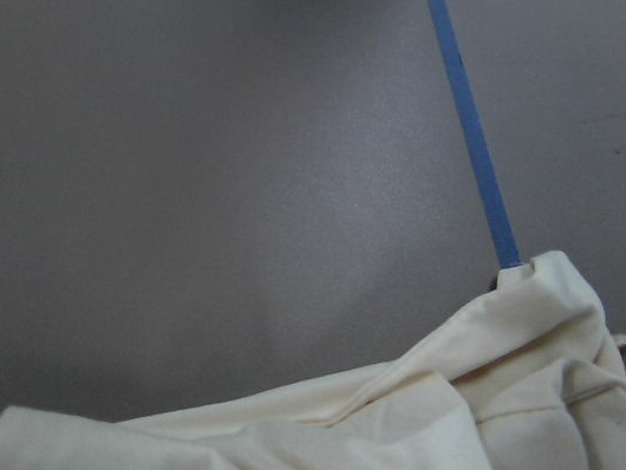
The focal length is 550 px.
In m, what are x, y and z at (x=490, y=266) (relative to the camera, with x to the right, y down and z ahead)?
(0.075, 0.013, 0.236)

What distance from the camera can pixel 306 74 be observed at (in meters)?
0.26

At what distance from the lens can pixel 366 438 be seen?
188 mm

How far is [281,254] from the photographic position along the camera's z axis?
22.0cm

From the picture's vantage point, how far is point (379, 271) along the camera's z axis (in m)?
0.23

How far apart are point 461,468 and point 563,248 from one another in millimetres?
113

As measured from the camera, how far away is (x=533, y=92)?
28.0 cm

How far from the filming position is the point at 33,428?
0.15 m

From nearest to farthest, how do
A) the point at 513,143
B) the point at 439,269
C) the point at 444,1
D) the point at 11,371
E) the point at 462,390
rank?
the point at 11,371
the point at 462,390
the point at 439,269
the point at 513,143
the point at 444,1

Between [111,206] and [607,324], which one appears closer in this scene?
[111,206]

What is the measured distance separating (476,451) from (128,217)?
15.4cm

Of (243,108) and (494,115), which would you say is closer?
(243,108)

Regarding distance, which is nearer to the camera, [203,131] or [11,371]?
[11,371]

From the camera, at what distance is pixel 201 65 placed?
24.8cm

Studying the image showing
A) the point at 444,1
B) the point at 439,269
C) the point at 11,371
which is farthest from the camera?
the point at 444,1

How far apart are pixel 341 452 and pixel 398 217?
101mm

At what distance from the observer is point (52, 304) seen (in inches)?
7.66

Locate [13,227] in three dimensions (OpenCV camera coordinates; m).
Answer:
(-0.113, -0.003, 0.203)

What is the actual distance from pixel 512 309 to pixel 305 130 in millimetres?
115

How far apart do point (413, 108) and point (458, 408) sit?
13.8 centimetres

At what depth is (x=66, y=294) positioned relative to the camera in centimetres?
19.7

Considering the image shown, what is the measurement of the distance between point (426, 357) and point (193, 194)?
0.11m

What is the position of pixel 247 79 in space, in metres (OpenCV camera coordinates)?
(-0.030, -0.070, 0.250)
